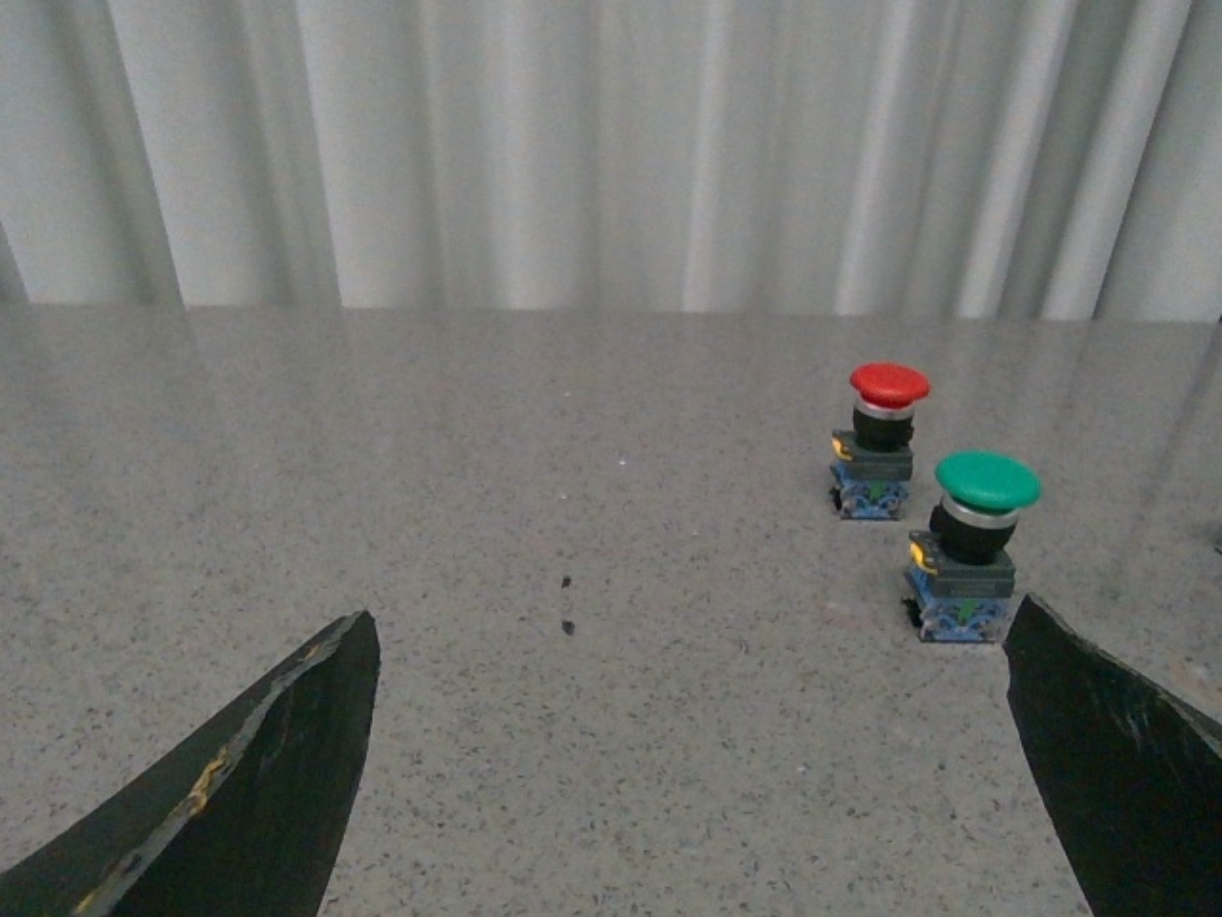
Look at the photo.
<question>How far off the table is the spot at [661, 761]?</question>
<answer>0.0 cm</answer>
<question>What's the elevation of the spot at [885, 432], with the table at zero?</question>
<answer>5.2 cm</answer>
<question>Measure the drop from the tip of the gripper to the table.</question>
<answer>15.1 cm</answer>
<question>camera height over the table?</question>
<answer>21.9 cm</answer>
